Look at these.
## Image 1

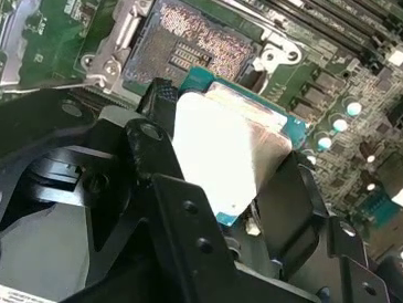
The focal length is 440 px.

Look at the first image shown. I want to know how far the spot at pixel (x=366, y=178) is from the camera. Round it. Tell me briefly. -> Its depth is about 27 cm.
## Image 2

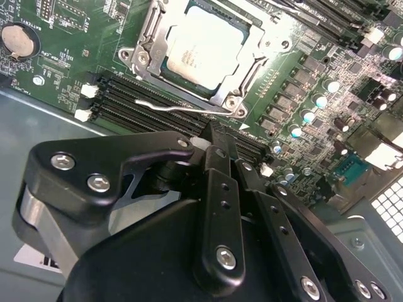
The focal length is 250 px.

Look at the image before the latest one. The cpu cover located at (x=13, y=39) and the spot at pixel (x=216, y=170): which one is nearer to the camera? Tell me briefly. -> The spot at pixel (x=216, y=170) is nearer the lens.
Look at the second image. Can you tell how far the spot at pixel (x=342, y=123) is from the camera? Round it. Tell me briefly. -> I'd say 19 cm.
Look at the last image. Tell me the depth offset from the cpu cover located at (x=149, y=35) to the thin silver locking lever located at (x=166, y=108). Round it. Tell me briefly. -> 3 cm behind.
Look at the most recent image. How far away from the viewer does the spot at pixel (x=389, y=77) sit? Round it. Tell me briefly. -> The depth is 18 cm.
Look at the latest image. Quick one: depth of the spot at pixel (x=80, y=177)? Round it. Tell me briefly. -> 7 cm.
